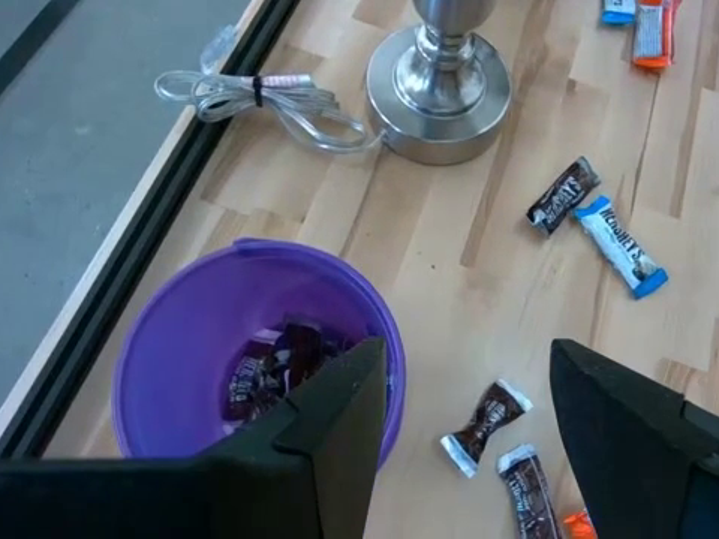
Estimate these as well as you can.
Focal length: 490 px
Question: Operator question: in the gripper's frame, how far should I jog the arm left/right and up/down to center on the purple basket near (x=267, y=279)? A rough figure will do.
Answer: left 11 centimetres, down 5 centimetres

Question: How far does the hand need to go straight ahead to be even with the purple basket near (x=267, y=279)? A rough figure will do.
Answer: 18 centimetres

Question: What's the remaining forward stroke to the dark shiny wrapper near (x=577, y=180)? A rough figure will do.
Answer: 32 centimetres

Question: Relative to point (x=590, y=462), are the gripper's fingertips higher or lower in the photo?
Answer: higher

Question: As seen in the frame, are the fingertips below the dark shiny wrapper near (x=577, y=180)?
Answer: yes

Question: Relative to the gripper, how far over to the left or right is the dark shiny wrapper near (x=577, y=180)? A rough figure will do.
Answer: right 12 centimetres

